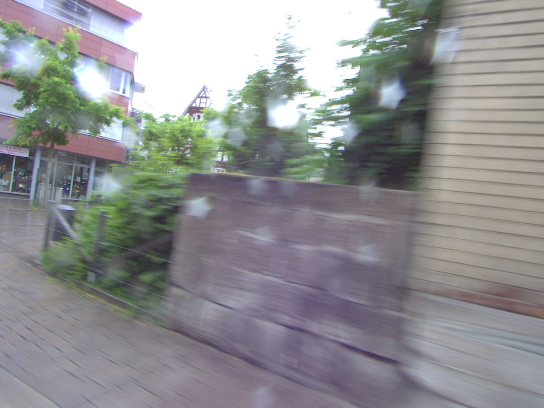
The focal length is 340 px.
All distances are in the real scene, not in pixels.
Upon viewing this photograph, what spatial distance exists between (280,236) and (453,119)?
1581 millimetres

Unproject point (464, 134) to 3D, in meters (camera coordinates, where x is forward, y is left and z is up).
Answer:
(2.26, -1.30, 0.45)

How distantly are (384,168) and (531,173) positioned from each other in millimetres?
1516

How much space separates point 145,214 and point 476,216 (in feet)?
10.9

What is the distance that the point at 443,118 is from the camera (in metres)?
2.35

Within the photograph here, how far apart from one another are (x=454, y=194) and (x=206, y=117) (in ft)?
14.8

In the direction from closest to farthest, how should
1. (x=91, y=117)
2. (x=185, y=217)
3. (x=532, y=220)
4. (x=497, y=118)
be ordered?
(x=532, y=220), (x=497, y=118), (x=185, y=217), (x=91, y=117)

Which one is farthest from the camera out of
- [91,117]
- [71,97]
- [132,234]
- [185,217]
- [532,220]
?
[91,117]

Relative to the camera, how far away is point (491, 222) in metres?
2.16

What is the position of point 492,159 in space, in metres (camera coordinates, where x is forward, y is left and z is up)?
(2.19, -1.44, 0.28)

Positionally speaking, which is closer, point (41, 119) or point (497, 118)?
point (497, 118)

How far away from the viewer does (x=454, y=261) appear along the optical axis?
2233mm

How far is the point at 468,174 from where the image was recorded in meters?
2.26

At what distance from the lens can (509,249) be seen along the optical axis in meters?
2.12

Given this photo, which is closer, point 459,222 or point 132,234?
point 459,222

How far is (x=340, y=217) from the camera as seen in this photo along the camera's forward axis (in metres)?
2.69

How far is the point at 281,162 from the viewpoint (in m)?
6.13

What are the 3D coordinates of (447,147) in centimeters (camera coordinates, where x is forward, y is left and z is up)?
(232, -122, 38)

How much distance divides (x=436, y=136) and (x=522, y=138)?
77 centimetres

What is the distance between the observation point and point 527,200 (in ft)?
6.85

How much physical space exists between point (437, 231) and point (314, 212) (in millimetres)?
936

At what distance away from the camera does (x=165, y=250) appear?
438 centimetres

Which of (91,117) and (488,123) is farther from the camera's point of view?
(91,117)
